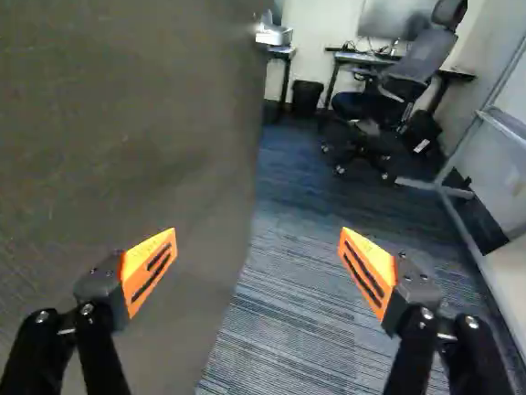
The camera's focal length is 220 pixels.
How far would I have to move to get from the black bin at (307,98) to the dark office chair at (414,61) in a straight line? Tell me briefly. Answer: Best guess: 121 centimetres.
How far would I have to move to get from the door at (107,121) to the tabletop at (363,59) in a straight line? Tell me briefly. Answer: Best guess: 249 centimetres.
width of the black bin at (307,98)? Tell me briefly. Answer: About 31 centimetres.
